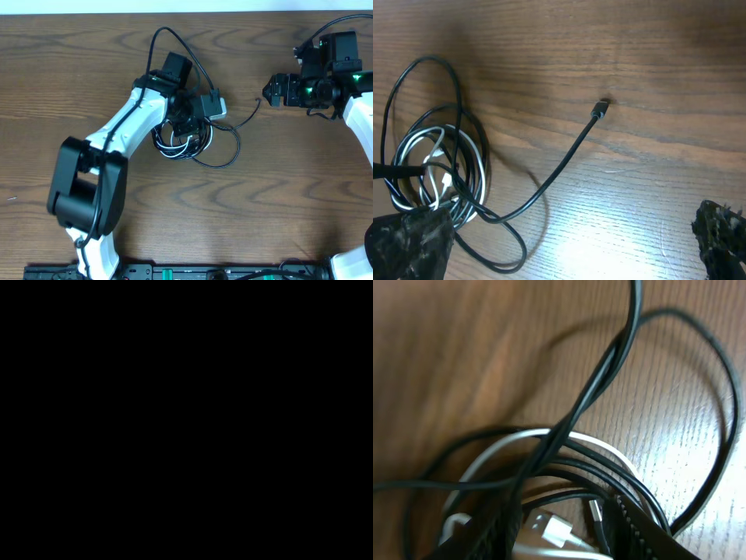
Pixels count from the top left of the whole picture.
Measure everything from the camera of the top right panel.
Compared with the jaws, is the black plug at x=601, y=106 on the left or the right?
Going by the photo, right.
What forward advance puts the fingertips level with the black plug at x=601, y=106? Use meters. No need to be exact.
About 0.16 m along the axis.
